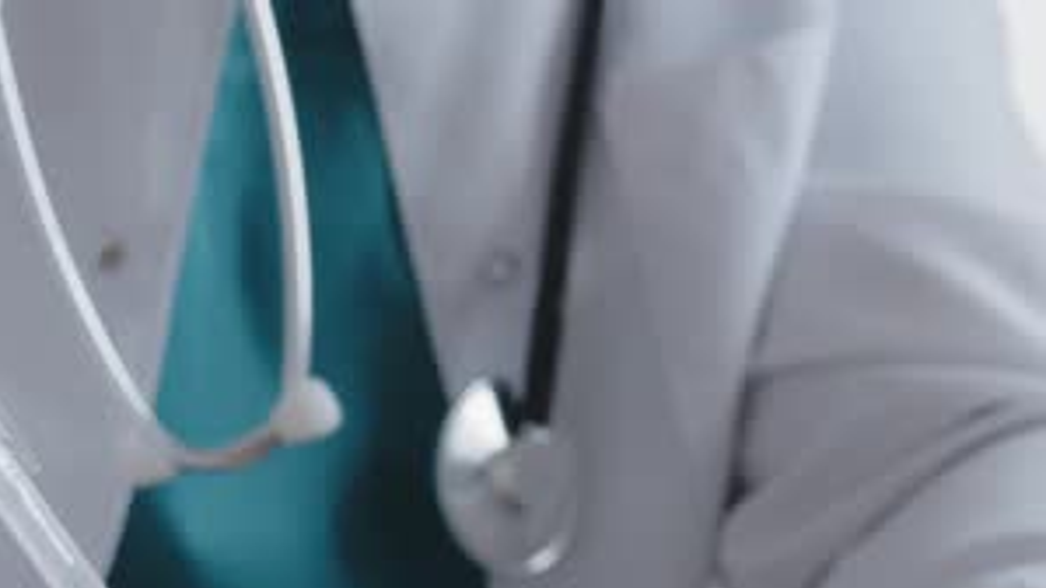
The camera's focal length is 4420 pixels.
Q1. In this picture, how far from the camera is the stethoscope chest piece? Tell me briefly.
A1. The stethoscope chest piece appears at a camera distance of 1032 millimetres.

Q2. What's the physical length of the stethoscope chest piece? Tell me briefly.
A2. The real-world length of the stethoscope chest piece comes to approximately 47 millimetres.

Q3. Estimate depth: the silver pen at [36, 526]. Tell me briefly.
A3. The estimated depth of the silver pen at [36, 526] from the camera is 753 millimetres.

